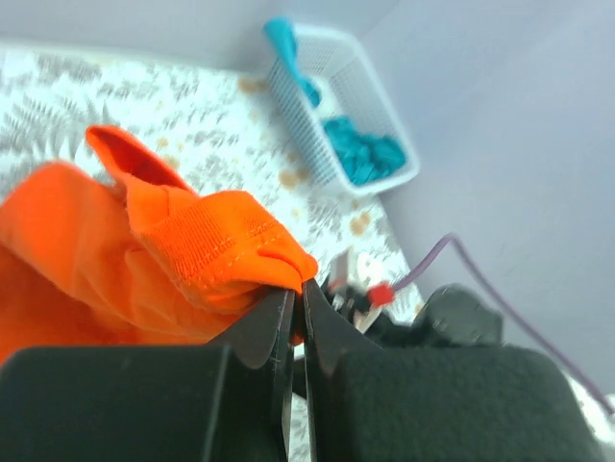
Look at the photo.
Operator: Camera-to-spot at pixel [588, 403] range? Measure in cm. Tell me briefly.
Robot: That's 36.7 centimeters.
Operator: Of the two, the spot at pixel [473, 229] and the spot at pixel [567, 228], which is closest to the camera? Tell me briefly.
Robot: The spot at pixel [567, 228] is nearer.
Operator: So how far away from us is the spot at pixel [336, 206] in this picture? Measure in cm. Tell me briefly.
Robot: Estimated at 77.0 centimeters.
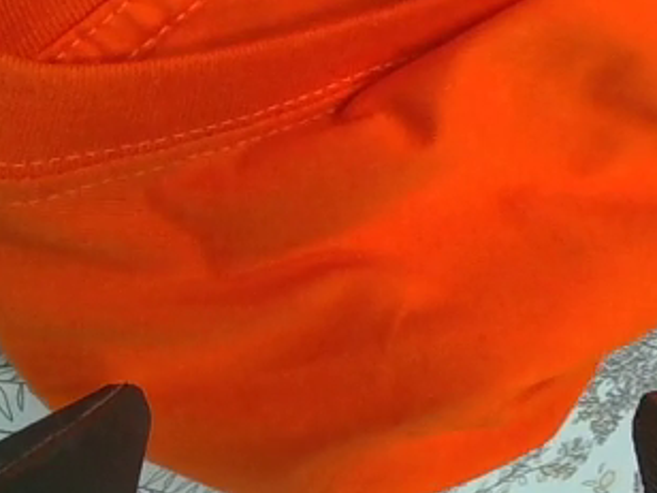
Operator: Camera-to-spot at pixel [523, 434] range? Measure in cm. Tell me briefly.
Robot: That's 21.1 centimeters.
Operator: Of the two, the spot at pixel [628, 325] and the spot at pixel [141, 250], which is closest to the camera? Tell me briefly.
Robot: The spot at pixel [141, 250] is nearer.
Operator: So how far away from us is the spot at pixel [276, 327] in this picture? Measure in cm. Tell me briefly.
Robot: Estimated at 17.1 centimeters.
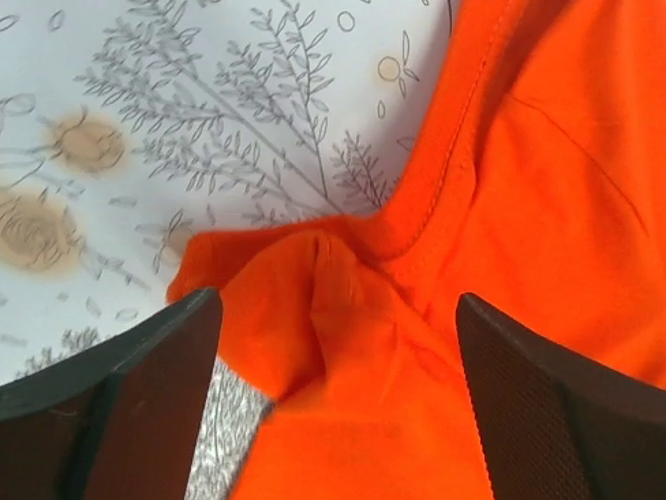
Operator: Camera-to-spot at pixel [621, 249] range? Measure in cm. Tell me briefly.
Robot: That's 22.5 centimeters.
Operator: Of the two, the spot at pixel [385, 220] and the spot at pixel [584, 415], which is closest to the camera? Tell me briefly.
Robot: The spot at pixel [584, 415] is nearer.
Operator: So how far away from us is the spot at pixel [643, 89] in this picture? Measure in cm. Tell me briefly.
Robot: Estimated at 20.1 centimeters.
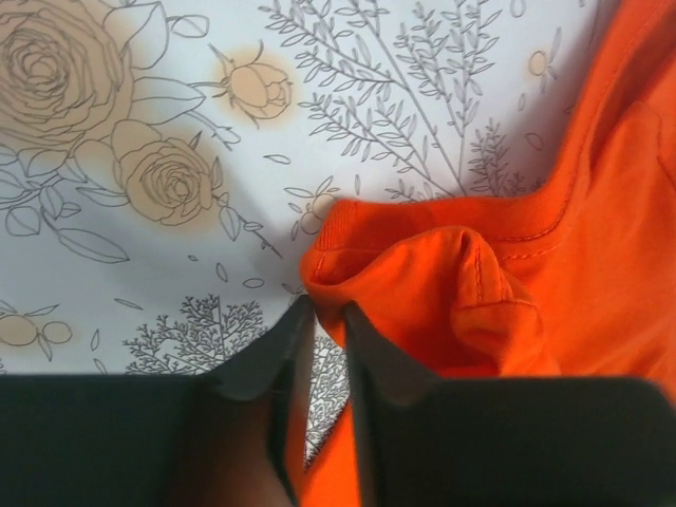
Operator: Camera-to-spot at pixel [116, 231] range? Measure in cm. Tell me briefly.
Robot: That's 12.7 centimeters.
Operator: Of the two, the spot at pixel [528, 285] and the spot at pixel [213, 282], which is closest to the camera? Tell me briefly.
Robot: The spot at pixel [213, 282] is nearer.
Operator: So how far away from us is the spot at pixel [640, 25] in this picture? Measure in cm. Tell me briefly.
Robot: Estimated at 15.5 centimeters.
